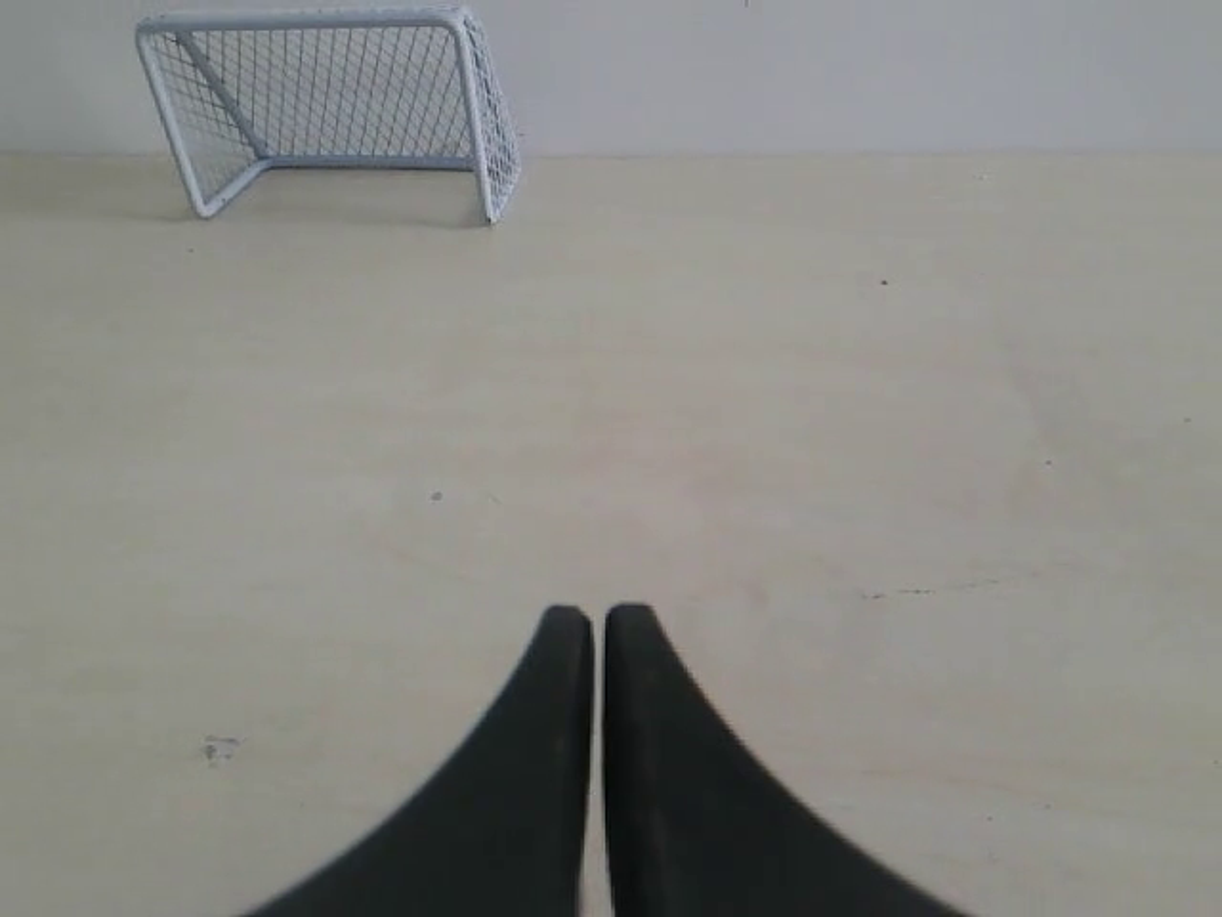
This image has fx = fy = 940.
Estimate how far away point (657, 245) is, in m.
0.563
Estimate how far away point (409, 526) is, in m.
0.384
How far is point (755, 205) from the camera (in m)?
0.596
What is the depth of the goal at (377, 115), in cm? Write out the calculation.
True span ≈ 21.3 cm
Opposite edges: (162, 120), (508, 113)
Span in the image = √((508 − 162)² + (120 − 113)²) = 346 px
Distance from the camera = focal length × true span / span in the image = 940 × 21.3 / 346 = 57.9 cm
